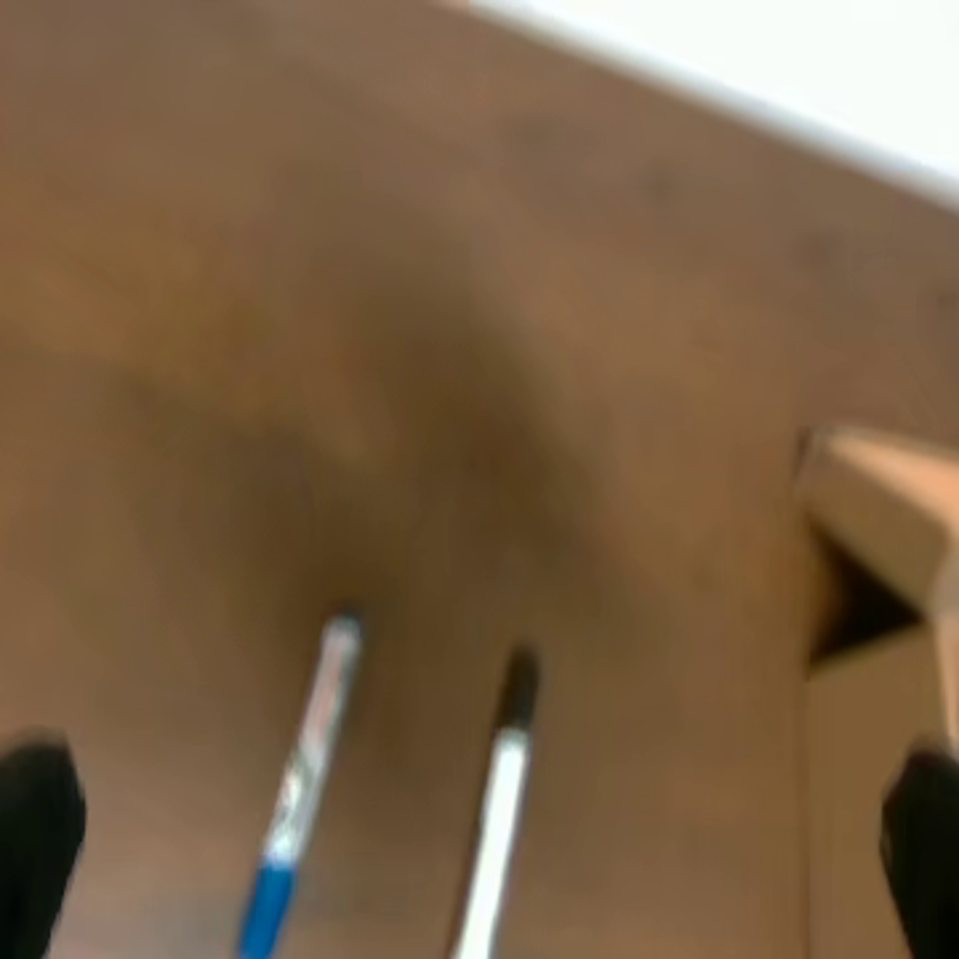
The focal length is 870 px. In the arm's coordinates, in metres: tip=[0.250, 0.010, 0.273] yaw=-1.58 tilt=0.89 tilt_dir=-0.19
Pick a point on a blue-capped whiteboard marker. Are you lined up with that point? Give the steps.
Blue-capped whiteboard marker: at (342, 638)
Where the gripper would land, going straight down: (316, 836)
Gap right in the picture: about 0.003 m
Gap up in the picture: about 0.080 m
Picture right, in the arm's axes = (cos(yaw), sin(yaw)) = (cos(-1.58), sin(-1.58)) = (-0.009, -1.000)
Picture up, in the arm's axes = (-sin(yaw), cos(yaw)) = (1.000, -0.009)
Move = gap right * picture right + gap up * picture up = 0.003 * (-0.009, -1.000) + 0.080 * (1.000, -0.009) = (0.080, -0.004) m
Goal = tip + move = (0.250, 0.010) + (0.080, -0.004) = (0.330, 0.006) m
Distance to move = sqrt(0.080^2 + (-0.004)^2) = 0.080 m
Lined up (within 0.02 m)? 0.080 >= 0.02, so no
